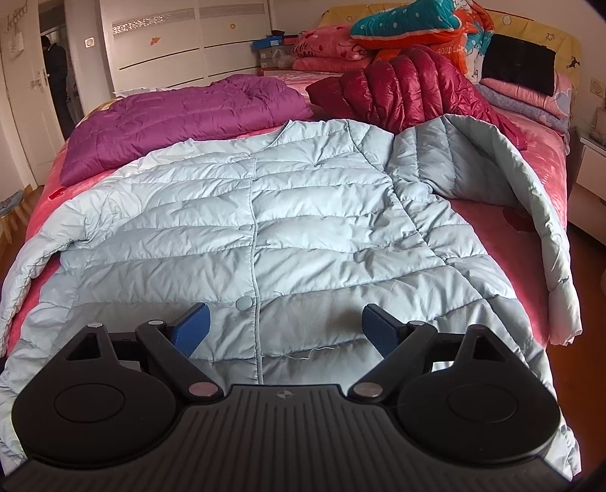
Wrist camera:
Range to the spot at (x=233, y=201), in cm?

~26.3cm.

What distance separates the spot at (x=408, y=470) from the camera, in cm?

~3.5cm.

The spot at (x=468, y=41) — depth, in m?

~0.862m.

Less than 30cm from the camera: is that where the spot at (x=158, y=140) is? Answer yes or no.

No.

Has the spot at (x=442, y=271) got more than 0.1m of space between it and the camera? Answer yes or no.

Yes.

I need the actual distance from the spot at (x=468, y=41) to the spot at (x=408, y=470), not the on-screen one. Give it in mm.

~1514mm.

